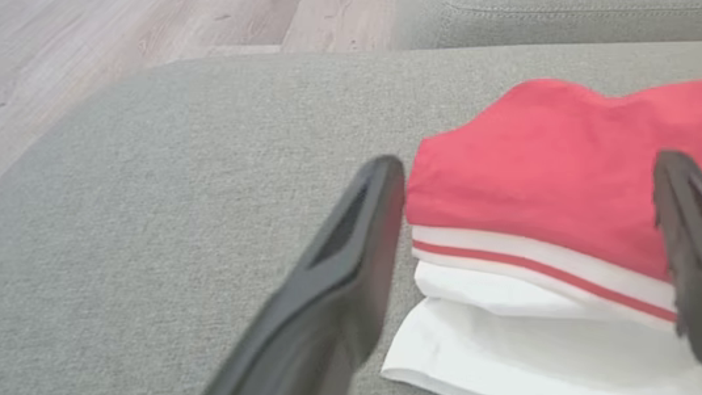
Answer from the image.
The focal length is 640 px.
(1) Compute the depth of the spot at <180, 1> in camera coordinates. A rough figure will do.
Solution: Around 157 centimetres
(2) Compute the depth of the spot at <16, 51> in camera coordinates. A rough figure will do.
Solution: Around 141 centimetres
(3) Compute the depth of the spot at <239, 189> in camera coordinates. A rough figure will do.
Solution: Around 36 centimetres
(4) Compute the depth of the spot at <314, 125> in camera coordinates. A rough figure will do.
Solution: Around 40 centimetres
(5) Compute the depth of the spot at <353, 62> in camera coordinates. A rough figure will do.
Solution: Around 48 centimetres
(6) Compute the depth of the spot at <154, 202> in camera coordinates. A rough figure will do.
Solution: Around 37 centimetres
